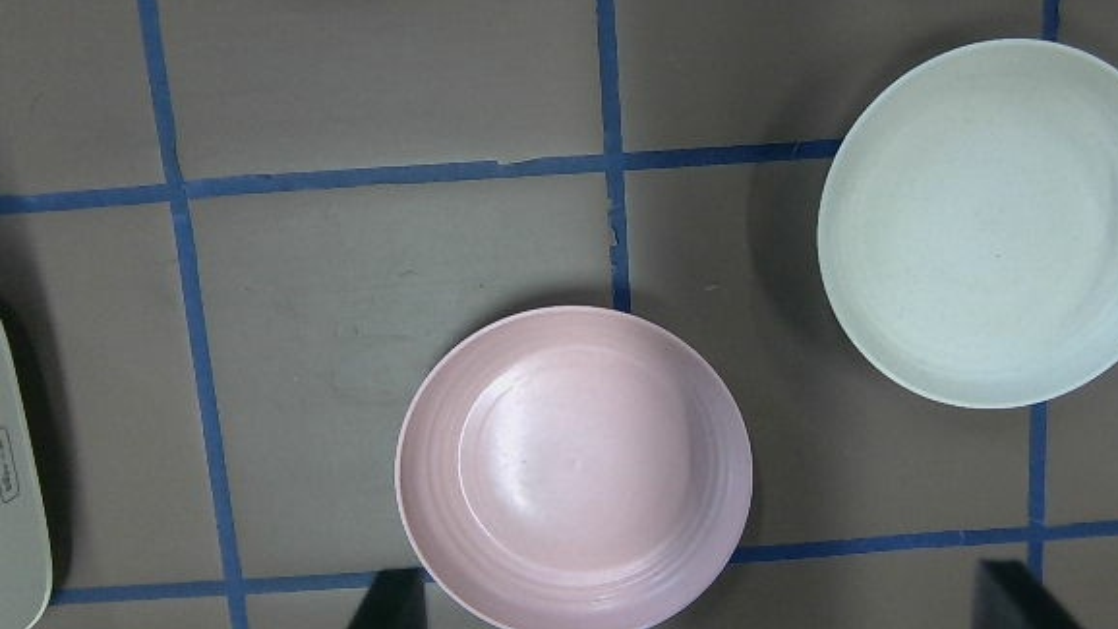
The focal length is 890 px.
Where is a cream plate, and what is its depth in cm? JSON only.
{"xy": [1000, 221], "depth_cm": 50.5}
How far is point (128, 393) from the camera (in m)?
0.518
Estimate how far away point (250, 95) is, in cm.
49.0
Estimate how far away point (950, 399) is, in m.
0.505
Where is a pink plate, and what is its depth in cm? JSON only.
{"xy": [571, 471], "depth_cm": 52.9}
